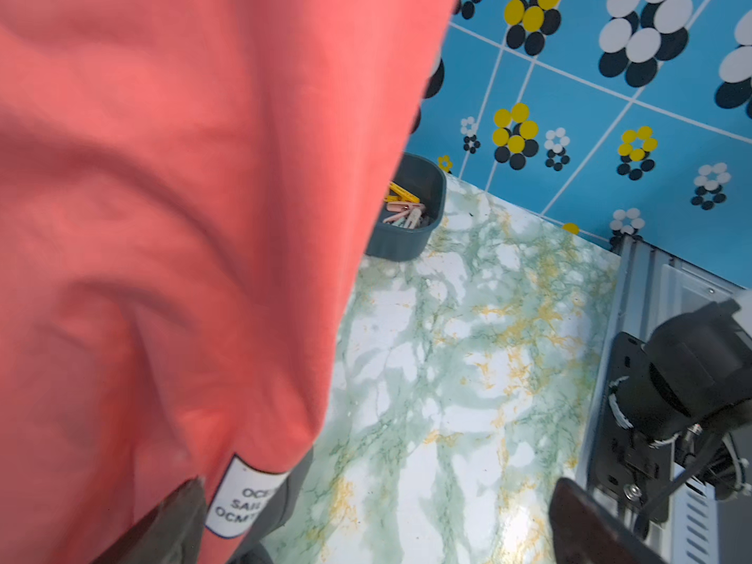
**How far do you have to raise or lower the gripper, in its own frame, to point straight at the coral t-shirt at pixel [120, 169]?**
up by 7.7 cm

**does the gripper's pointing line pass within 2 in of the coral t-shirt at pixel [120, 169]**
no

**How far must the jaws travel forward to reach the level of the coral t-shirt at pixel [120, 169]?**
approx. 1.5 cm

